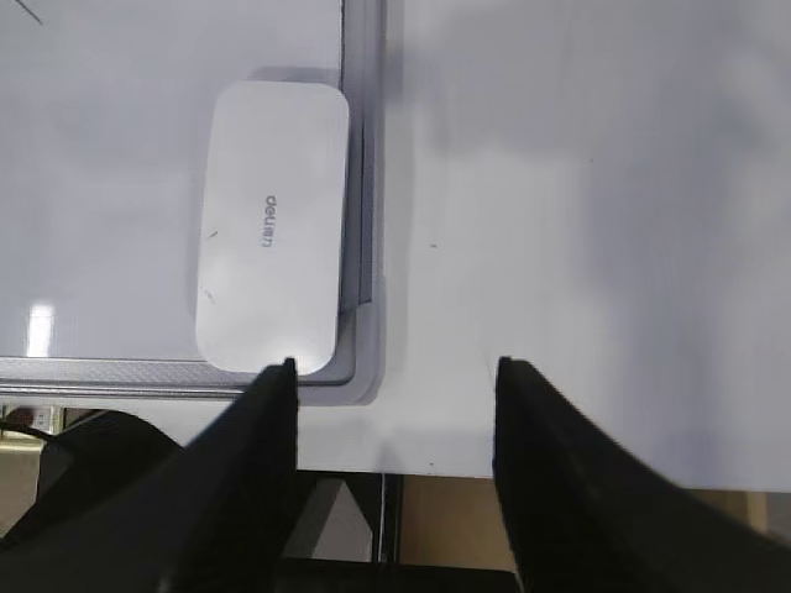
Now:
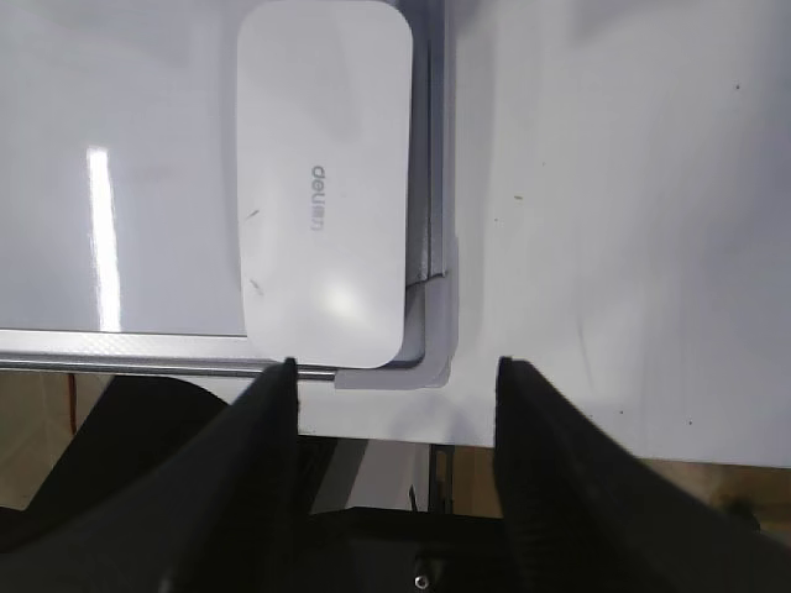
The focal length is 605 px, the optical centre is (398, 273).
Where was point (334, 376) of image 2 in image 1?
hidden
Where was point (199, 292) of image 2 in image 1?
[152, 319]
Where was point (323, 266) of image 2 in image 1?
[269, 279]
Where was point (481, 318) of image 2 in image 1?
[404, 349]
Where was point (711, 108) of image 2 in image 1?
[578, 181]
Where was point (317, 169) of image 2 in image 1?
[270, 198]
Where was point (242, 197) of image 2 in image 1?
[205, 220]
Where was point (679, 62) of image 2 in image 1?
[551, 147]
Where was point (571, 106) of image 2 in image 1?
[474, 176]
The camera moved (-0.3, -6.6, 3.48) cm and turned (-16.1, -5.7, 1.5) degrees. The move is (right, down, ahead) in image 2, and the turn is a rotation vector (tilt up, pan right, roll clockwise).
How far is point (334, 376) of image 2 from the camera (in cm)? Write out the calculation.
Same point in image 1: hidden, so can't triangulate
Estimated depth ≈ 25.2 cm
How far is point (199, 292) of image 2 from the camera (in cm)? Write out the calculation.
Same point in image 1: (152, 319)
Lens distortion: small
Corrected for the turn = (152, 319) rotated by (16.1, 5.7, -1.5) degrees = (216, 154)
Disparity in y = 154 - 292 = -138 px
Pixels from centre = 154 - 273 = -119 px
Depth = (focal length * move down - pixels from centre * move ahead) / disparity = (605 * (-6.6) - (-119) * 3.48) / (-138) = (-3993 - (-414.12)) / (-138) = -3578.88 / (-138) = 25.9 cm
